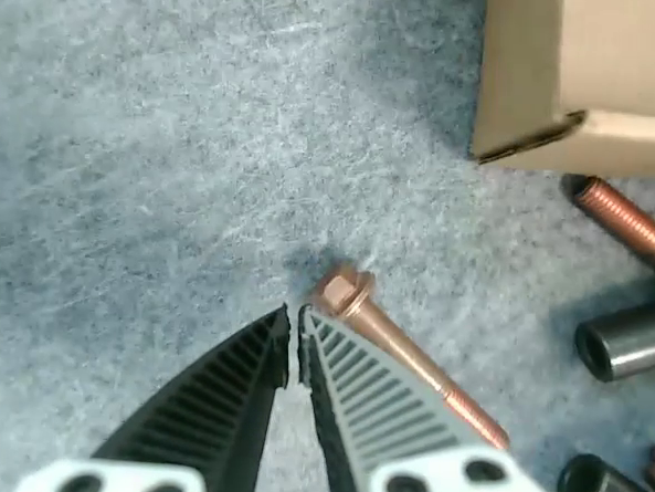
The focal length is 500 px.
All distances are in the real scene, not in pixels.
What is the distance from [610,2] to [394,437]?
14.3cm

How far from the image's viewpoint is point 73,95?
0.145 meters

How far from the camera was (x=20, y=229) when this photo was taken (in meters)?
0.146

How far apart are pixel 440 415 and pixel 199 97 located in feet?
0.362

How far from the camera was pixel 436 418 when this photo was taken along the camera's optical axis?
3.44 inches

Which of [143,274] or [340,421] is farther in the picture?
[143,274]

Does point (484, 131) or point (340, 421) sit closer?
point (340, 421)

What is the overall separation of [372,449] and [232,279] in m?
0.080

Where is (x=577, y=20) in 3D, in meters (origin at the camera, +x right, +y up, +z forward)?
(0.074, 0.066, 0.148)

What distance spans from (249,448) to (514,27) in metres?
0.112

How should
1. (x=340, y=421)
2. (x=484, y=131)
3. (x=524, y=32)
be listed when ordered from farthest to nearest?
(x=484, y=131), (x=524, y=32), (x=340, y=421)

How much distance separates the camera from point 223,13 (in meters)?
0.146

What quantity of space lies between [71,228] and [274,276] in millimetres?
61

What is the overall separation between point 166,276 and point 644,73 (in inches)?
6.11

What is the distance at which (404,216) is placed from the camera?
0.150 meters

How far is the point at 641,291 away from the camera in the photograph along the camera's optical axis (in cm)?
15.4

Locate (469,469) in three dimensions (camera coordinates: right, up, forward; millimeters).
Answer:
(22, -34, 76)

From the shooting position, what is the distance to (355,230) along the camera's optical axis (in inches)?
5.90

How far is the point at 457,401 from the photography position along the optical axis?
14.8cm

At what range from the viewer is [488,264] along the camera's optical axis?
0.499ft

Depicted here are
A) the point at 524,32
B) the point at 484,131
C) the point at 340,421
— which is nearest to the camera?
the point at 340,421

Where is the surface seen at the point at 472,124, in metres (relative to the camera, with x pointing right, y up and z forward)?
(0.043, 0.036, 0.151)
